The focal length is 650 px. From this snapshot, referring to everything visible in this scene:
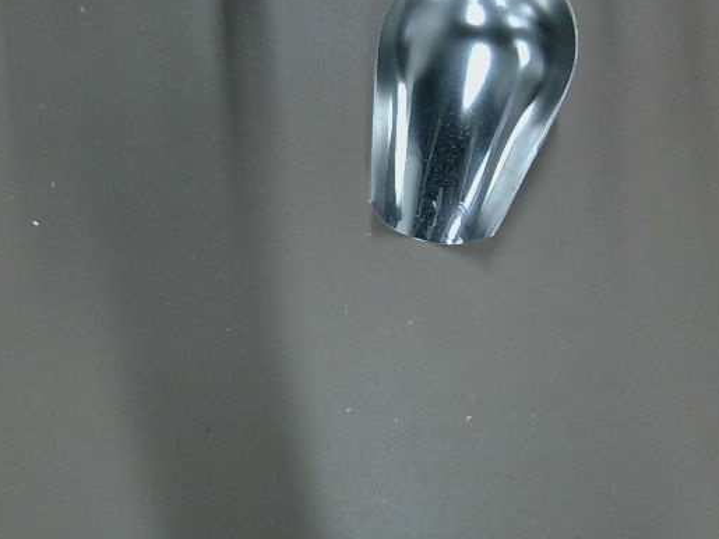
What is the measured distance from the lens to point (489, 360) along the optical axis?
1.174 feet

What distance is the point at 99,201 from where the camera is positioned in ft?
1.16

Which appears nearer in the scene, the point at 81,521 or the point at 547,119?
the point at 547,119

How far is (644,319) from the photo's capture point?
0.35 metres

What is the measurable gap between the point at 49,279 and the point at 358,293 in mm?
169

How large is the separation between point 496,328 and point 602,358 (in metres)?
0.06

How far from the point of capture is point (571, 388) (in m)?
0.36

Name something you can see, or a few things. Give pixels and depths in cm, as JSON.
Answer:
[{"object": "metal scoop", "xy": [472, 92], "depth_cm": 31.9}]

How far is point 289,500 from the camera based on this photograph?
365 mm

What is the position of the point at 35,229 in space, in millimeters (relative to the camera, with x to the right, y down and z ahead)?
(-176, -22, 355)

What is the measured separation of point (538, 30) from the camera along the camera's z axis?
311 mm

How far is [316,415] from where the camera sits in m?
0.36

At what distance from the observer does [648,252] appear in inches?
13.87

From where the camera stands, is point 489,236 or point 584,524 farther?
point 584,524

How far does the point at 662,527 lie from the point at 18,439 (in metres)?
0.36

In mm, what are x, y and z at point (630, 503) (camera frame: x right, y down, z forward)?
(153, 132, 363)

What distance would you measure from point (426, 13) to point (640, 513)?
29.6cm
